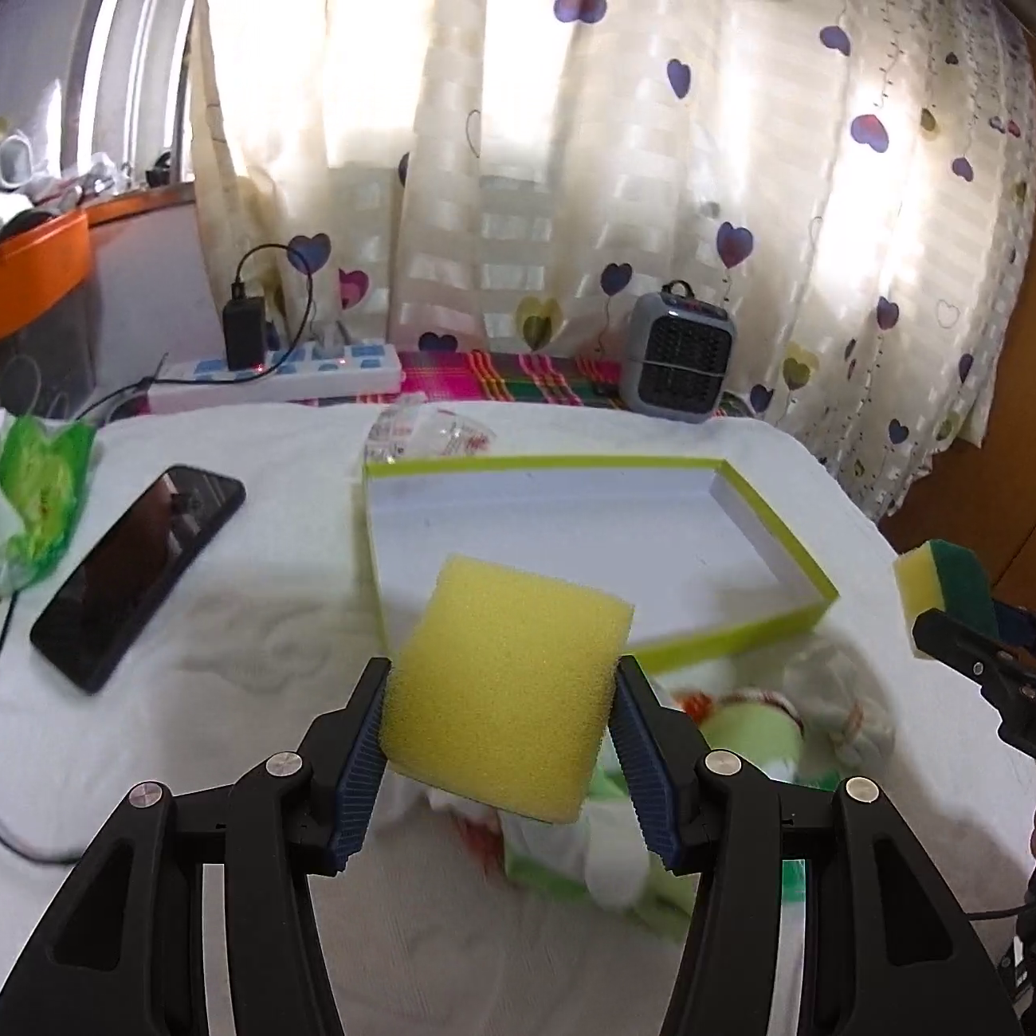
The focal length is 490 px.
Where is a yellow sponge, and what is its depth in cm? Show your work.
Location: (506, 686)
Opposite edges: (398, 656), (608, 717)
Size in the image = √((608 − 398)² + (717 − 656)²) = 219 px
Real size ≈ 5.0 cm
Depth = focal length × real size / size in the image = 490 × 5.0 / 219 = 11.2 cm
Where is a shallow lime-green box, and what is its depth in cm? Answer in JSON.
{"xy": [773, 551], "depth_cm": 31.9}
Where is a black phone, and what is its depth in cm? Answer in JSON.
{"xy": [135, 574], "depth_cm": 22.0}
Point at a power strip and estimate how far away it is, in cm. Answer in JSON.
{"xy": [279, 375], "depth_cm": 40.7}
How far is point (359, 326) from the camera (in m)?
0.505
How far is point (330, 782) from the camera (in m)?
0.069
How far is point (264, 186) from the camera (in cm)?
32.7
